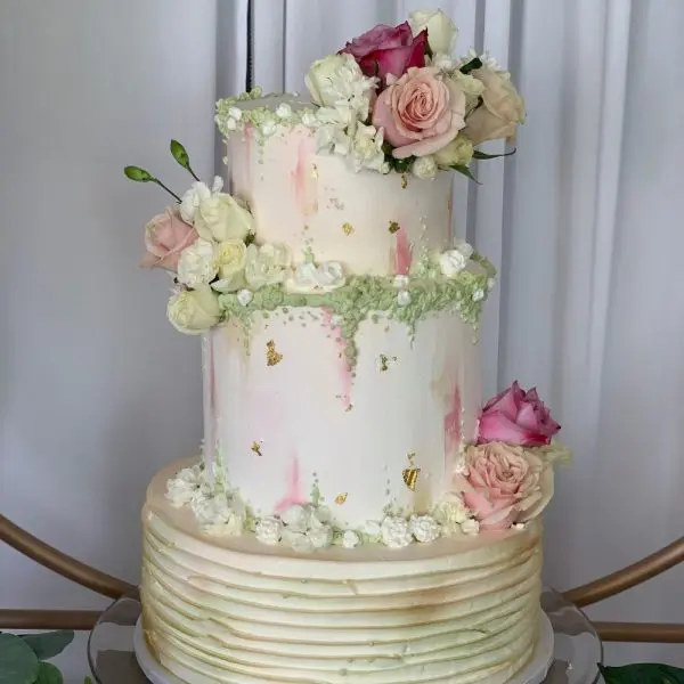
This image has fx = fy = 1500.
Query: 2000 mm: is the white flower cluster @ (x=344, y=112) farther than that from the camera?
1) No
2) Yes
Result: 1) No
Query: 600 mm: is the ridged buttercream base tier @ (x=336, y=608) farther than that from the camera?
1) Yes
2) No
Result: 1) Yes
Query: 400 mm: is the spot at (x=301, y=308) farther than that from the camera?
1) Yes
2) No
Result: 1) Yes
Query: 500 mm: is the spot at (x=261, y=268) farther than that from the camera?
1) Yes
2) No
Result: 1) Yes
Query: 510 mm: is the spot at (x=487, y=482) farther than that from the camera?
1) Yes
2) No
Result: 1) Yes
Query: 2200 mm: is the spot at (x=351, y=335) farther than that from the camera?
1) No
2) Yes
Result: 1) No
